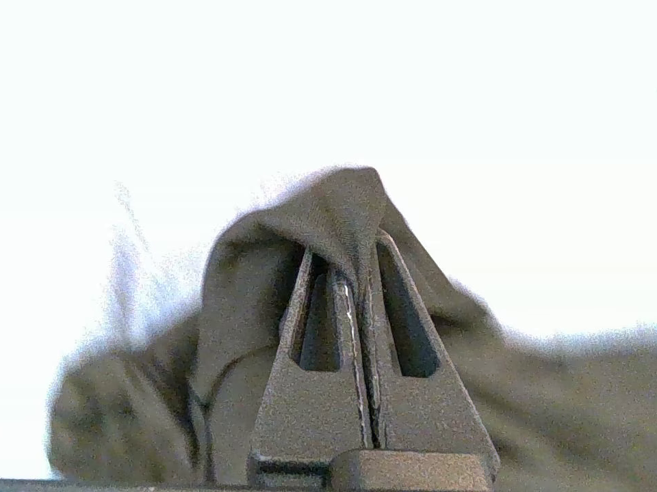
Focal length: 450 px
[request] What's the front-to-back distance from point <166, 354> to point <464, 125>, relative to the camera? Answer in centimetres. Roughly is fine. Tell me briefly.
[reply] About 7 cm.
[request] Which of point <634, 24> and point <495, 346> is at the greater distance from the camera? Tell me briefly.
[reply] I think point <634, 24>.
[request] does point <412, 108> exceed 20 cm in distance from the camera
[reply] yes
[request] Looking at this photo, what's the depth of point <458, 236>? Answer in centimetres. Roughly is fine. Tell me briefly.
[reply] Estimated at 27 cm.
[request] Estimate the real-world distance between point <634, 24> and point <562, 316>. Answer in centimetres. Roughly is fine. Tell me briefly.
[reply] The distance is about 23 cm.
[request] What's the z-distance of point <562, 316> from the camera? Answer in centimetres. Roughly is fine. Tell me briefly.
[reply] It's 27 cm away.
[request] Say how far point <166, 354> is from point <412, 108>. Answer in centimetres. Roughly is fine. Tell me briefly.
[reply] Just about 21 cm.
